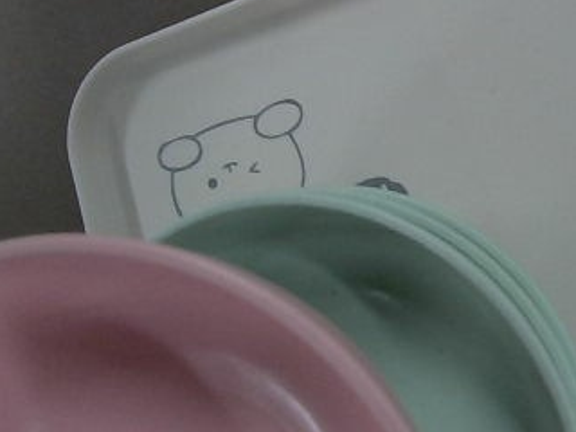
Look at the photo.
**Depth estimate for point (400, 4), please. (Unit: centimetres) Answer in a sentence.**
The camera is 27.2cm from point (400, 4).

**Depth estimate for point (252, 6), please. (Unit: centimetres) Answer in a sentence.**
The camera is 29.2cm from point (252, 6).

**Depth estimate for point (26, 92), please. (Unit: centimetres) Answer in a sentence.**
The camera is 34.6cm from point (26, 92).

